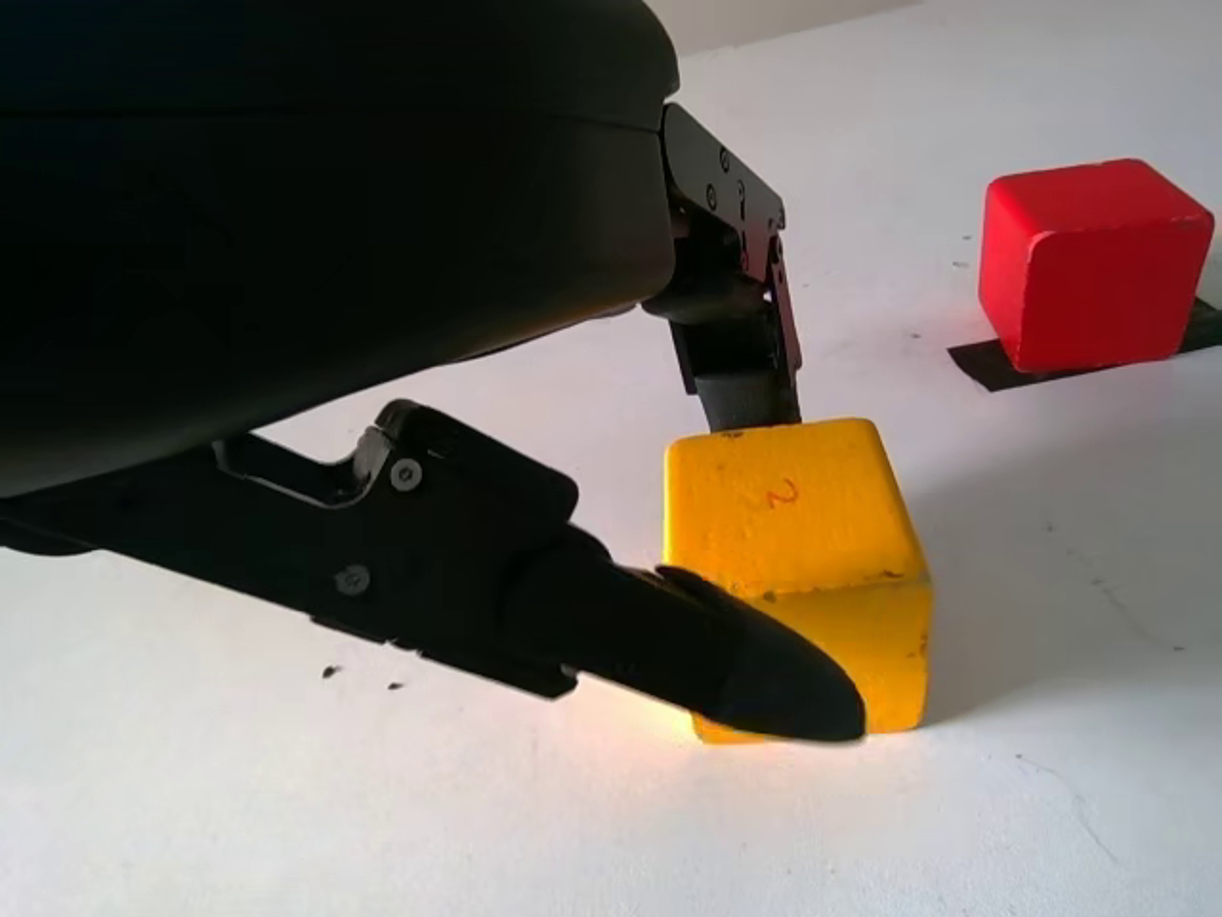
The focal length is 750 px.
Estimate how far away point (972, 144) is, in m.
0.360
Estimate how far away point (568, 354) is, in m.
0.299
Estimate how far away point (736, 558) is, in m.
0.134
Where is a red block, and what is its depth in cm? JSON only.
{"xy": [1096, 249], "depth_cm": 20.6}
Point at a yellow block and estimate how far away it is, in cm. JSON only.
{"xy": [783, 514], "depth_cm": 13.9}
